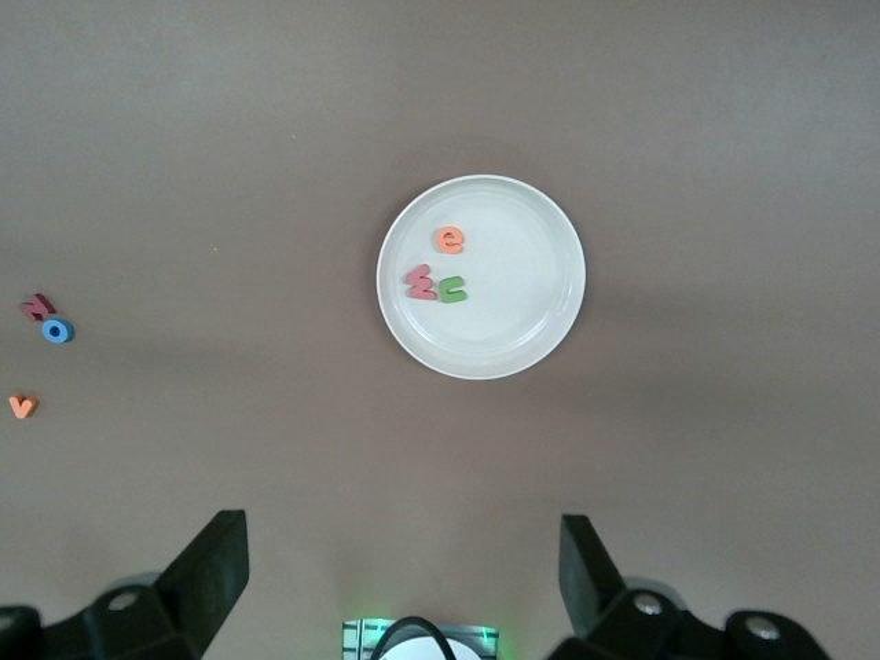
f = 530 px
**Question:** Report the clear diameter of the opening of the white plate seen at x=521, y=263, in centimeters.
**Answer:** 18.8 cm

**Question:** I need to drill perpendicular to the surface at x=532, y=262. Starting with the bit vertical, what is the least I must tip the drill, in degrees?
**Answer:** 4°

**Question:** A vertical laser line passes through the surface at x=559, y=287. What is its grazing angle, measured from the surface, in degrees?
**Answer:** 62°

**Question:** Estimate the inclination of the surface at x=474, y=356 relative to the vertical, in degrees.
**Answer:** 66°

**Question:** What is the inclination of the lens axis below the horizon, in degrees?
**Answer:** 72°

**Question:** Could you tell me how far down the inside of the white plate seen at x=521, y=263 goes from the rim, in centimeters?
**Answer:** 1.9 cm

